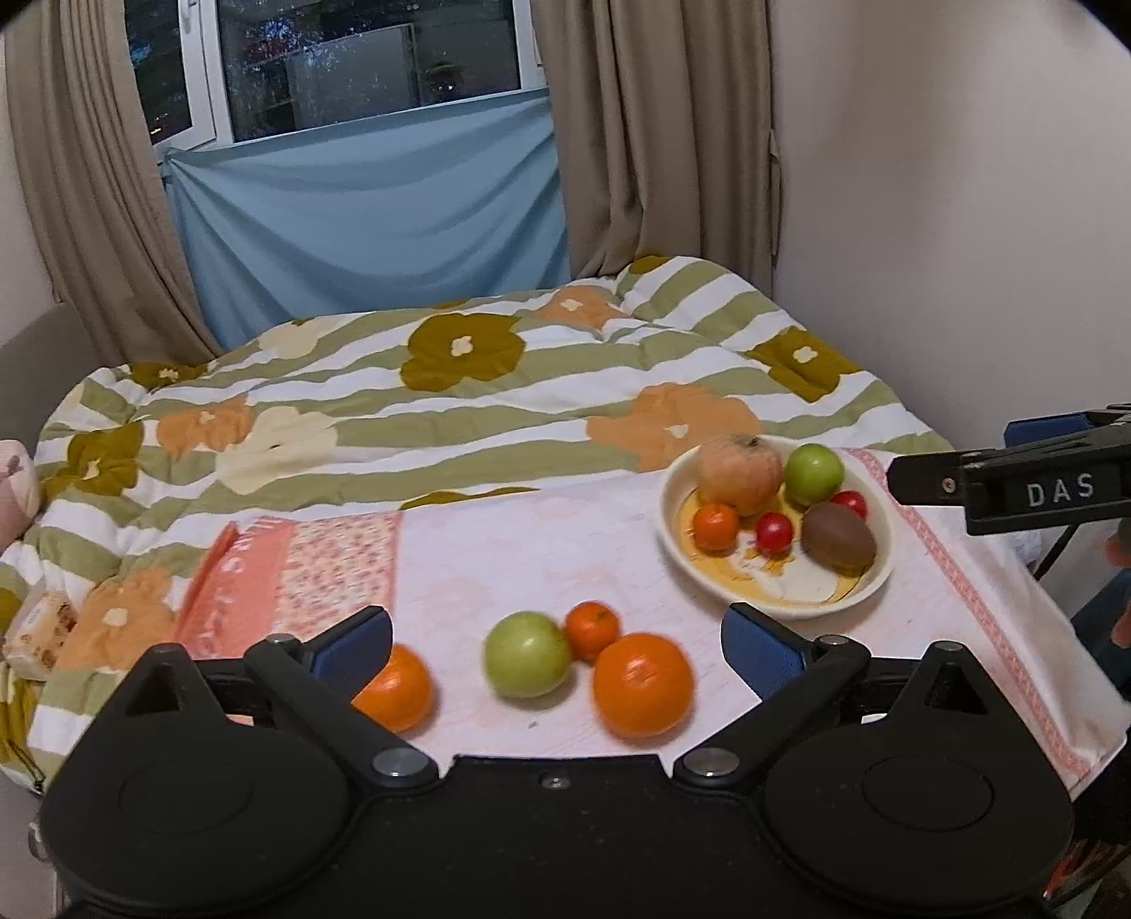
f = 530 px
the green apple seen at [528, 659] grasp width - 5.2 cm.
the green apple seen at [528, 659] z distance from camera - 29.7 cm.
